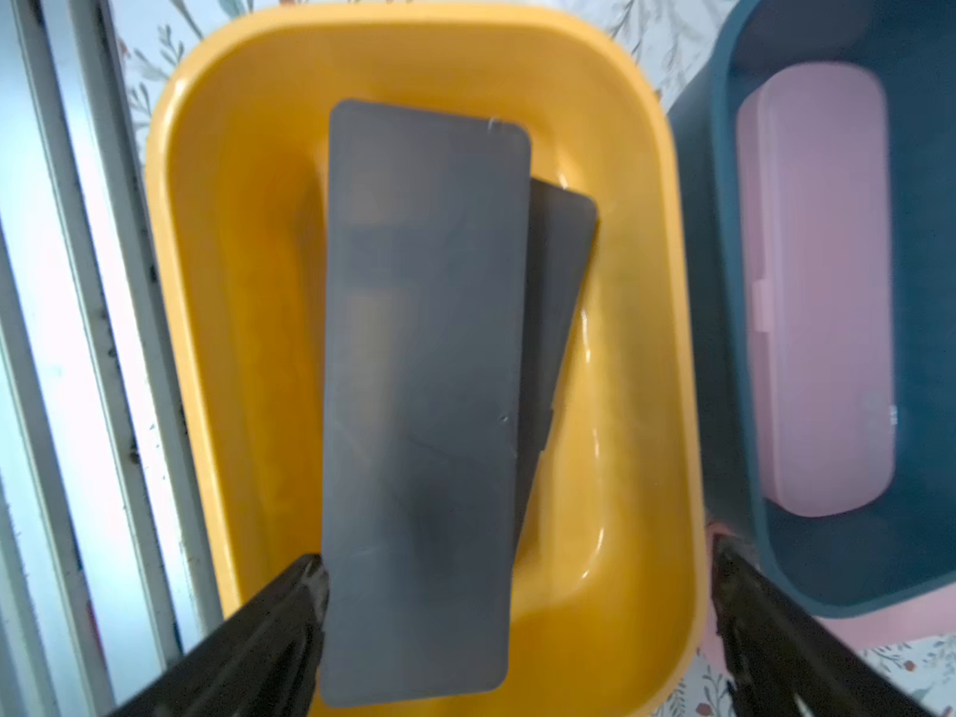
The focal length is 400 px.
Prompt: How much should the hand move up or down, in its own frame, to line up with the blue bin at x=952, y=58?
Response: Up by 4.7in.

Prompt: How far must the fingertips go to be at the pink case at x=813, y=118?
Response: 9.5in.

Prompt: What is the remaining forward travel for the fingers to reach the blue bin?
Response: 6.5in.

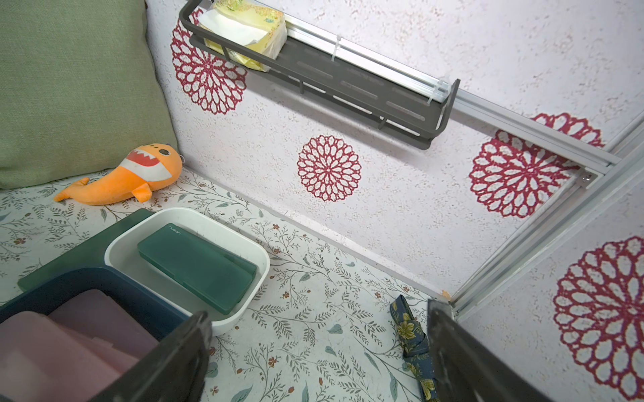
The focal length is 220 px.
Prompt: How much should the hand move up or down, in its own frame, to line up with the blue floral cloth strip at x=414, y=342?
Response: Down by 13.2in.

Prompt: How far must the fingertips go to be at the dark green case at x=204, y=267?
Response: 14.9in.

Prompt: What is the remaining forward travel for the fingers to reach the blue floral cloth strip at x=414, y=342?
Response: 8.1in.

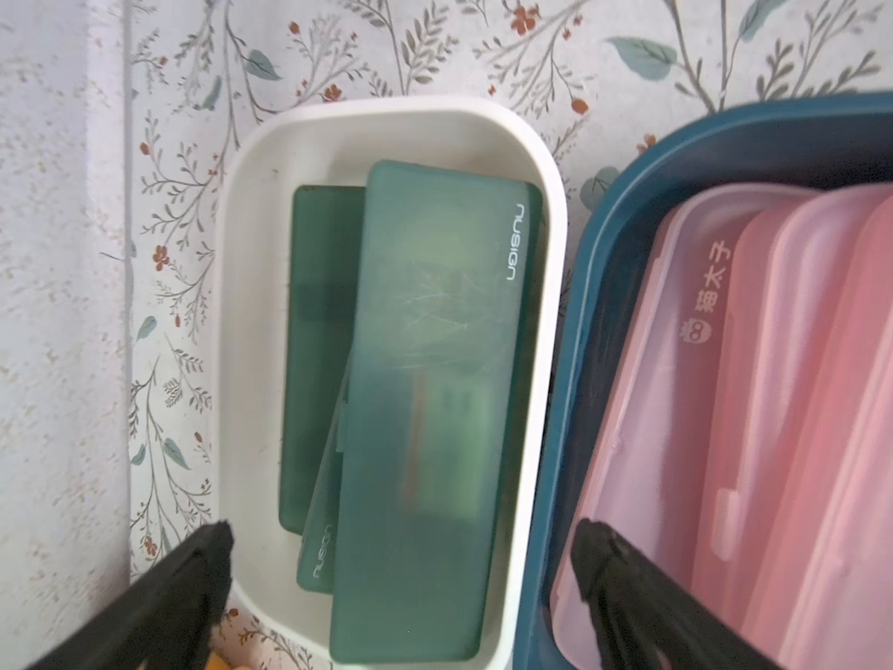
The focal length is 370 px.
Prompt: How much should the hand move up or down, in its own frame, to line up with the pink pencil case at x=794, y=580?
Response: Down by 1.4in.

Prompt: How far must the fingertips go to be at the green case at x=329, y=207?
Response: 5.8in.

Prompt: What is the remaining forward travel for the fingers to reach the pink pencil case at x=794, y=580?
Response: 0.5in.

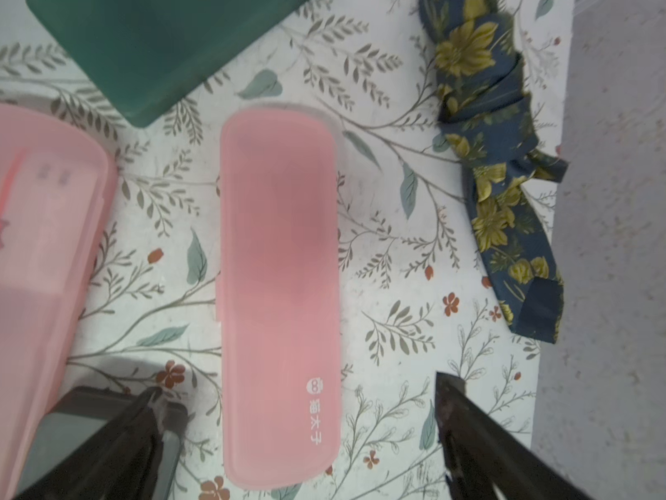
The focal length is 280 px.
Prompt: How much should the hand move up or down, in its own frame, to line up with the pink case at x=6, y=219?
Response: Up by 1.4in.

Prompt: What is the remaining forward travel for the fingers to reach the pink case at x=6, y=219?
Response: 2.7in.

